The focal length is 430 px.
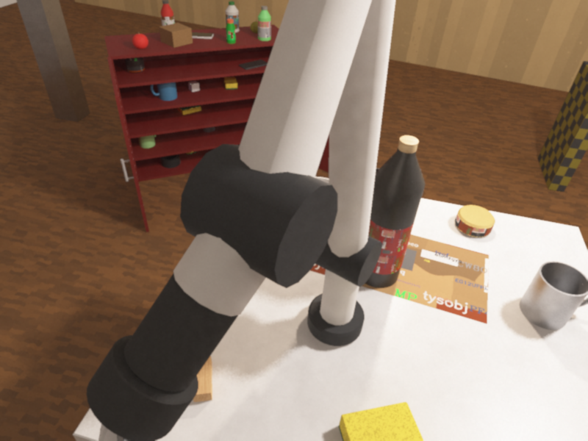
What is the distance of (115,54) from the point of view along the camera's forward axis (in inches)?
76.85

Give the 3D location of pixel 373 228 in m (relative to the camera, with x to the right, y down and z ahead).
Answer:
(0.146, 0.015, 0.787)

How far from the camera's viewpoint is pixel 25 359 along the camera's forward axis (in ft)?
4.962

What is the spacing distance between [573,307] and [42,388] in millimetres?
1546

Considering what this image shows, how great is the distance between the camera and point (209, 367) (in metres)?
0.691

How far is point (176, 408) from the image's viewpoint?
12.21 inches

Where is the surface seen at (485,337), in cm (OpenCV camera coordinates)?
(34.9, 21.4, 78.6)

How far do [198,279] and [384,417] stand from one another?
0.461 m

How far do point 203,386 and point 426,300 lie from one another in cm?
45.2

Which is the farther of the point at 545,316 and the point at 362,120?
the point at 545,316

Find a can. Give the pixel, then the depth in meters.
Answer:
[475, 220], 0.992 meters

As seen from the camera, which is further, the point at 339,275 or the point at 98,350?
the point at 98,350

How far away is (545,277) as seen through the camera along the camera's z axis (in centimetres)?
83.4

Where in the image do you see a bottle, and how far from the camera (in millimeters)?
(395, 210), 740 millimeters

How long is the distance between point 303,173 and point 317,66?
0.073 meters

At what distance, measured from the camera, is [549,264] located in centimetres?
81.2

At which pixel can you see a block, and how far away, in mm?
[205, 383], 669 mm

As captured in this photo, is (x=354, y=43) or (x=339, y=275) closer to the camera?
(x=354, y=43)

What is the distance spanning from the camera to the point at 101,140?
268.4cm

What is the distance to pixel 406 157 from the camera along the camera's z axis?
70.4 cm
